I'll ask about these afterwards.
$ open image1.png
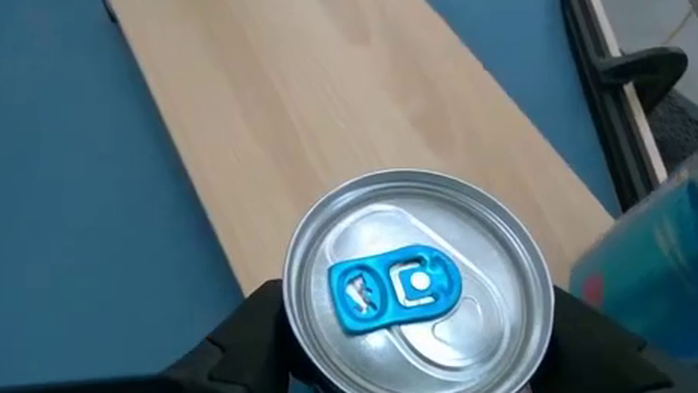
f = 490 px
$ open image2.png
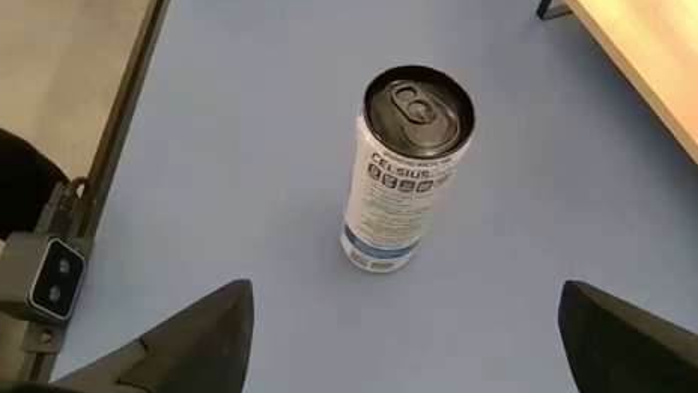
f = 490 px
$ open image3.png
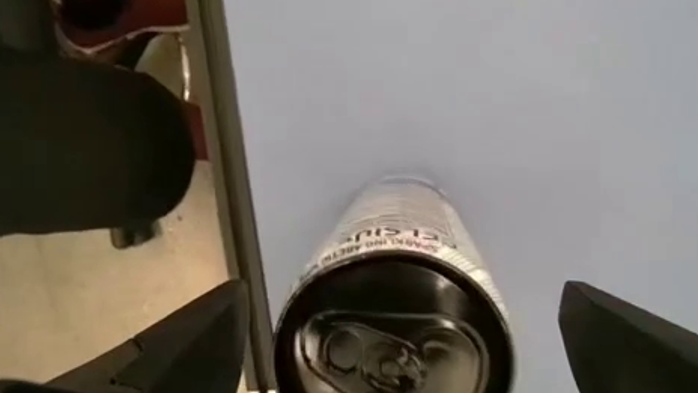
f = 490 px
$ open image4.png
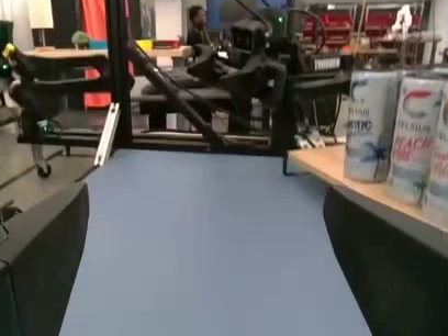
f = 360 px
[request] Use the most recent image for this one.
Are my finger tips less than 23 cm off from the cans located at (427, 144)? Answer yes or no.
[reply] no
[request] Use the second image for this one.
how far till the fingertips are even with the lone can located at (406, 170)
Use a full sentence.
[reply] The forward distance from the fingertips along the gripper's pointing direction to the lone can located at (406, 170) is 12.8 cm.
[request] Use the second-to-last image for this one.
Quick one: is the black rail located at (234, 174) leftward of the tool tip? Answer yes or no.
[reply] yes
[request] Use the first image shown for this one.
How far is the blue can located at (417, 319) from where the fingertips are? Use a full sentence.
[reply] The gap from the gripper tips to the blue can located at (417, 319) is around 1.5 cm.
